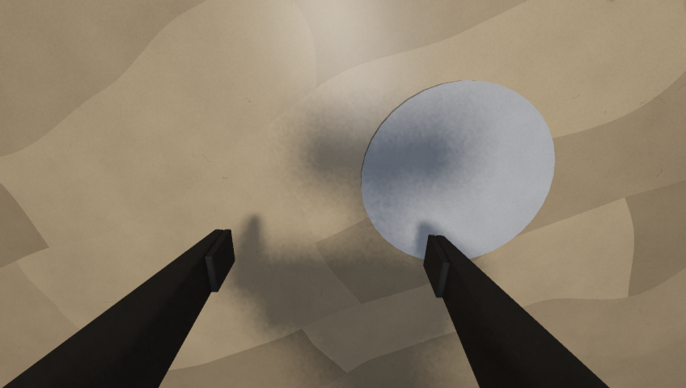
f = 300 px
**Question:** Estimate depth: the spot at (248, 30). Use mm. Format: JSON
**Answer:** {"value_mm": 121}

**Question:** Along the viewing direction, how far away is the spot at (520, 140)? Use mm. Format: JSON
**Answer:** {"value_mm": 131}

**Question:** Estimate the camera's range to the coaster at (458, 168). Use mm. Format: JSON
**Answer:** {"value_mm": 137}

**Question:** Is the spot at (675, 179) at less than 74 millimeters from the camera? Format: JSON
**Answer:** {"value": false}

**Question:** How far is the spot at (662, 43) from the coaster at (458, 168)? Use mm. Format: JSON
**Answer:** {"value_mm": 92}

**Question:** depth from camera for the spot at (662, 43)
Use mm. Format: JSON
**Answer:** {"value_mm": 120}

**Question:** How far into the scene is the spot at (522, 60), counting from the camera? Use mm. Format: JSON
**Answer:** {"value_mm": 123}

